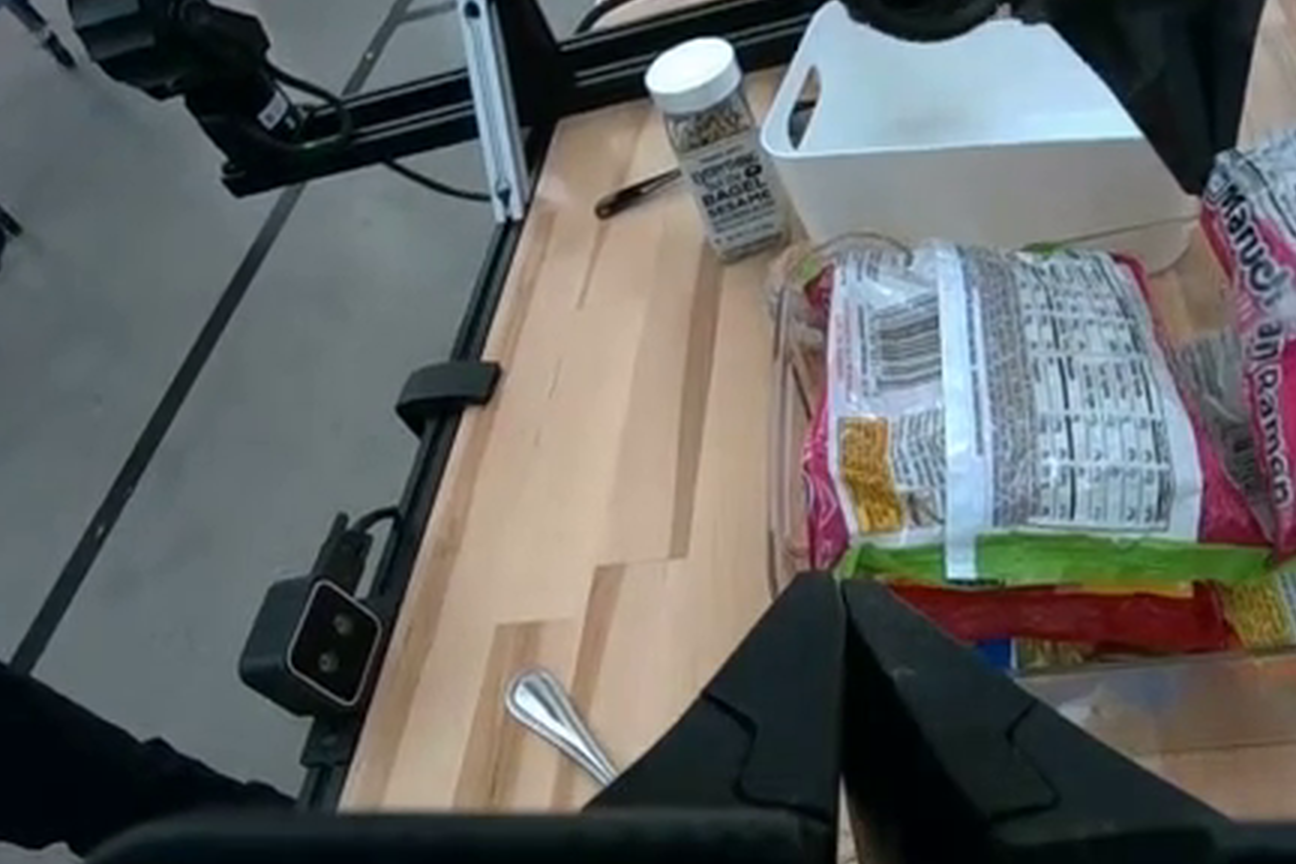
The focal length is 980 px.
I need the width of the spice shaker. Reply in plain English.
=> 1.6in
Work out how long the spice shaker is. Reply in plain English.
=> I'd say 4.4in.
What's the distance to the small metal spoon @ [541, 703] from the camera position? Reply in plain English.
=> The small metal spoon @ [541, 703] sits about 15.6in away.
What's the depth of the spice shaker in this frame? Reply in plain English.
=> Estimated at 17.2in.
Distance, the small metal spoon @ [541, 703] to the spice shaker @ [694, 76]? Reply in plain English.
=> Best guess: 11.1in.
